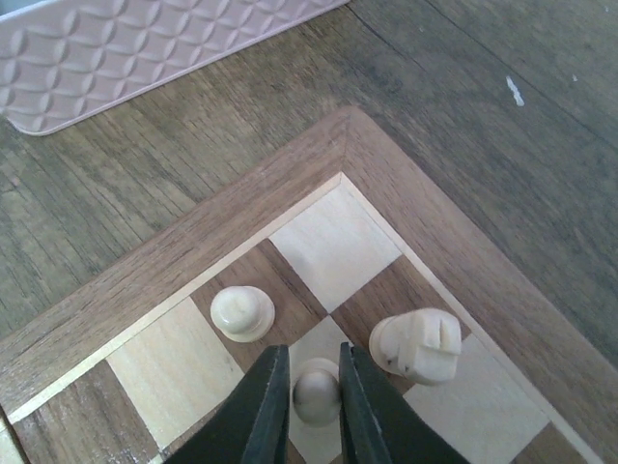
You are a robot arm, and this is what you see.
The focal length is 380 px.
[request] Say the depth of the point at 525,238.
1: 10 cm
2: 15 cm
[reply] 2
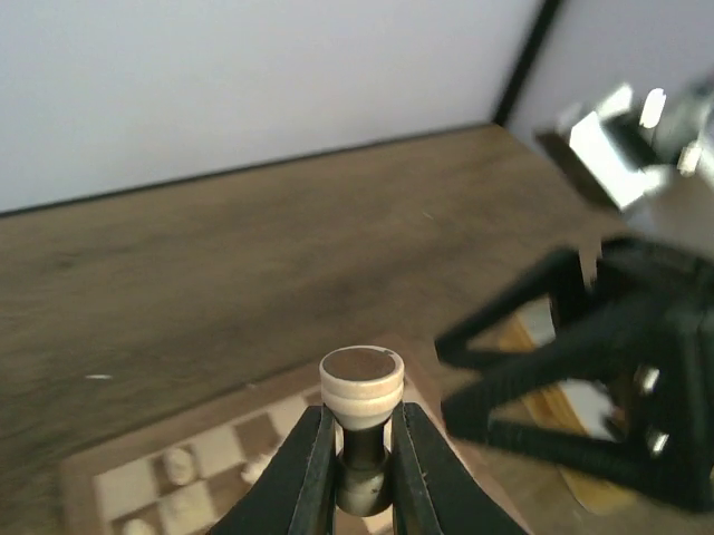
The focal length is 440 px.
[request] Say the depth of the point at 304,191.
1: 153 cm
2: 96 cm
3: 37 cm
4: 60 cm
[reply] 4
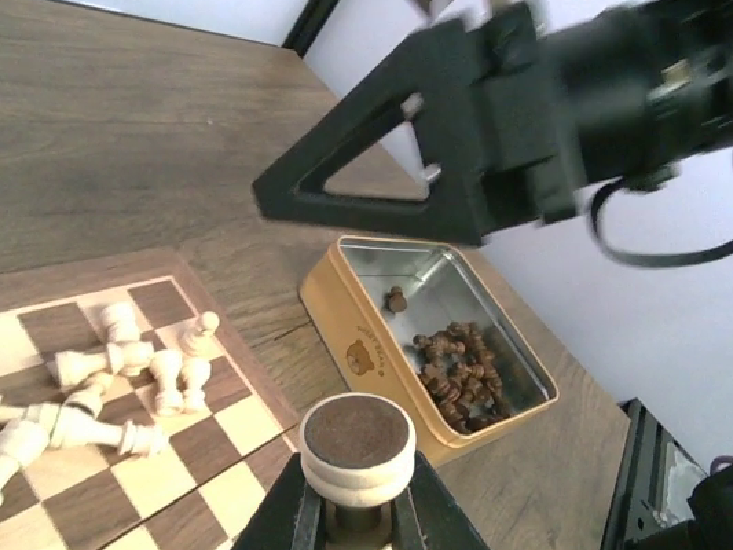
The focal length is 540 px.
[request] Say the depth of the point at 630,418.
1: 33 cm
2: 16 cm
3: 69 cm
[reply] 3
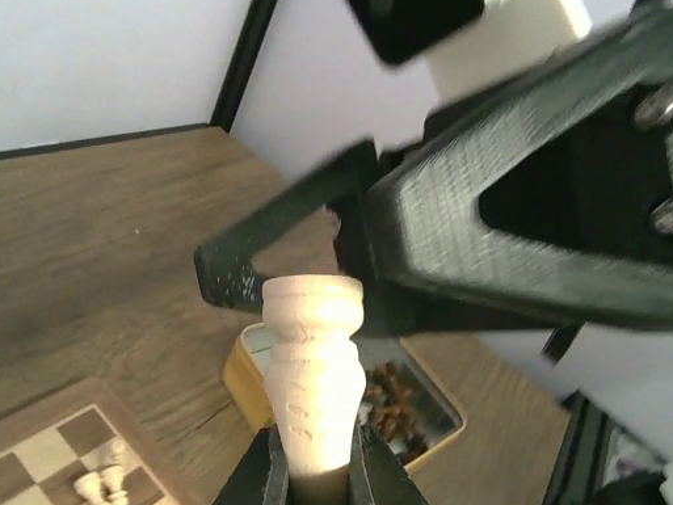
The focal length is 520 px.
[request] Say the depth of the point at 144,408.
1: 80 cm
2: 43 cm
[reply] 2
